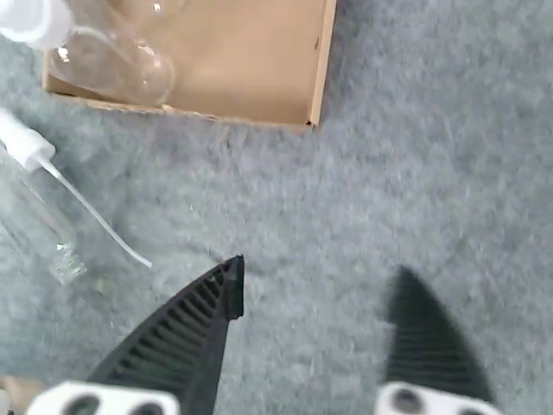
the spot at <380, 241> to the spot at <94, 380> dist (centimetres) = 22
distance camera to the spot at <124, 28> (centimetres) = 25
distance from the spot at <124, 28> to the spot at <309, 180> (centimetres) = 15
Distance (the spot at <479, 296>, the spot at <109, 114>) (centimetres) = 28
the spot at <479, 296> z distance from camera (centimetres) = 27
